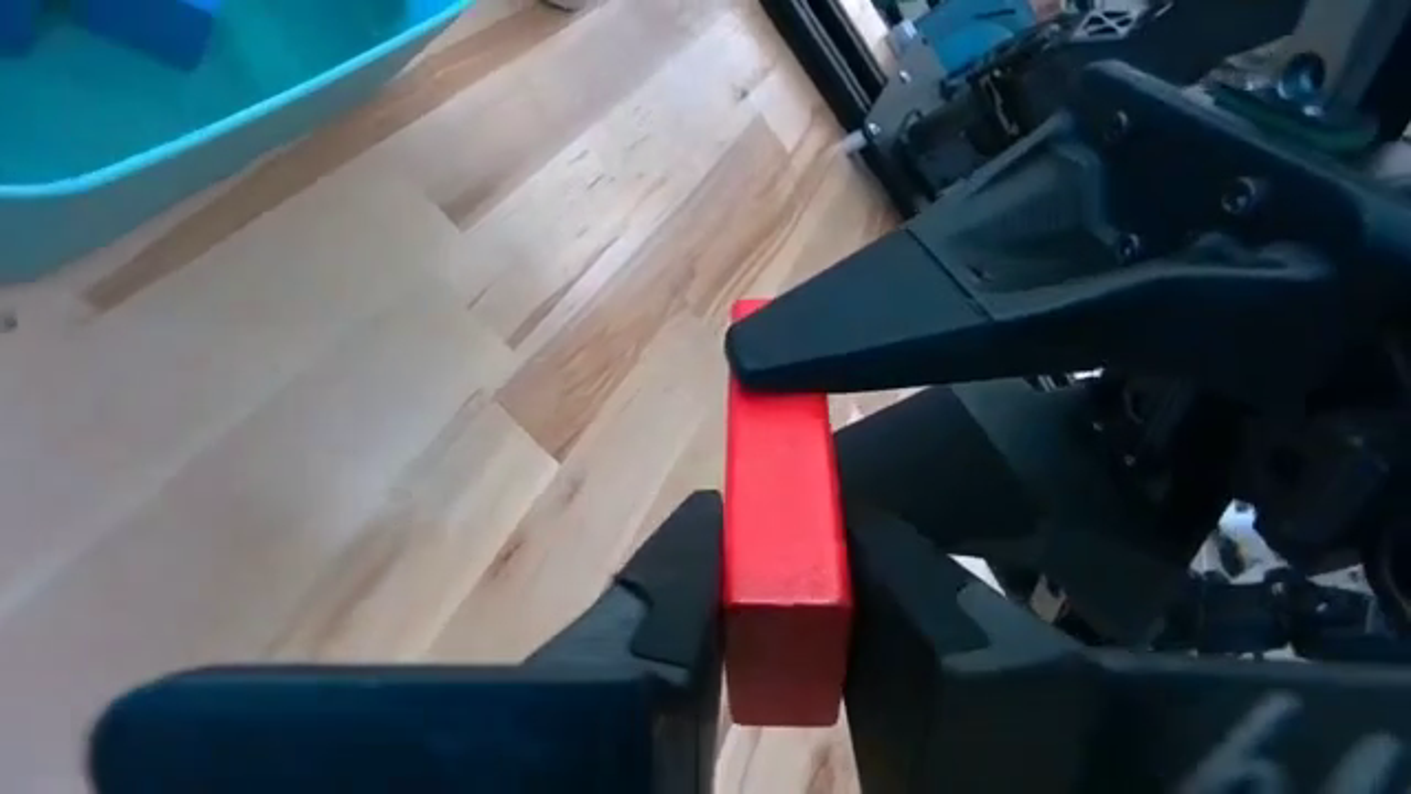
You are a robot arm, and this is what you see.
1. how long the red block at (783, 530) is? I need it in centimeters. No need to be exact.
4
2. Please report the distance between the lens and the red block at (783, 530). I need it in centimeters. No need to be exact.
8
